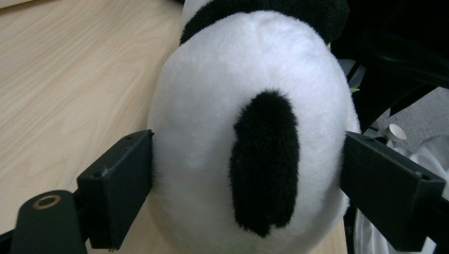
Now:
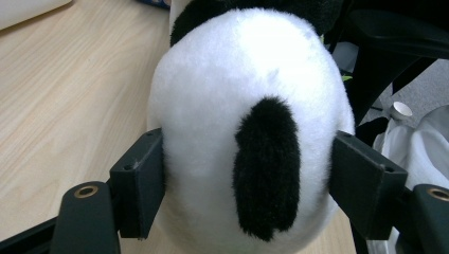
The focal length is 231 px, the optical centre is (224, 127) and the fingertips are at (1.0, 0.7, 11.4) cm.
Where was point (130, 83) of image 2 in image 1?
[145, 72]
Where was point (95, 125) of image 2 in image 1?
[107, 109]
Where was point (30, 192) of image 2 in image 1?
[37, 168]
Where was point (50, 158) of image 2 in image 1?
[60, 136]
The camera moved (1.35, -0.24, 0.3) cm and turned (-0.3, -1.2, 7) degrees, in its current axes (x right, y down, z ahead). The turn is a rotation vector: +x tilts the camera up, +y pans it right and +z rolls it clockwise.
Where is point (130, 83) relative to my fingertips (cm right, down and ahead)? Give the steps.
Match in image 1: (145, 72)
Lens distortion: small
Corrected for the turn = (145, 72) rotated by (0.3, 1.2, -7) degrees = (144, 81)
Parallax in x = 144 - 130 = 14 px
Pixels from centre = 144 - 224 = -80 px
Depth = (focal length * move right - pixels from centre * move ahead) / parallax = (231 * 1.35 - (-80) * 0.3) / 14 = (311.85 - (-24)) / 14 = 335.85 / 14 = 24.0 cm
Right of the camera = (x - centre x) * depth / focal length = (130 - 224) * 24.0 / 231 = -9.8 cm
Down from the camera = (y - centre y) * depth / focal length = (83 - 127) * 24.0 / 231 = -4.6 cm
From the fingertips = (right, down, depth) - fingertips = (-9.8, -4.6, 24.0) - (1.0, 0.7, 11.4) = (-10.8, -5.3, 12.6) cm
Is that point where the fingertips would close? no
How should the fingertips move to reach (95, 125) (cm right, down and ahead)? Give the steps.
Match in image 1: (107, 109)
Lens distortion: small
Corrected for the turn = (107, 109) rotated by (0.3, 1.2, -7) degrees = (112, 122)
Parallax in x = 112 - 95 = 17 px
Pixels from centre = 112 - 224 = -112 px
Depth = (focal length * move right - pixels from centre * move ahead) / parallax = (231 * 1.35 - (-112) * 0.3) / 17 = (311.85 - (-33.6)) / 17 = 345.45 / 17 = 20.3 cm
Right of the camera = (x - centre x) * depth / focal length = (95 - 224) * 20.3 / 231 = -11.3 cm
Down from the camera = (y - centre y) * depth / focal length = (125 - 127) * 20.3 / 231 = -0.2 cm
From the fingertips = (right, down, depth) - fingertips = (-11.3, -0.2, 20.3) - (1.0, 0.7, 11.4) = (-12.3, -0.9, 8.9) cm
Is that point where the fingertips would close? no
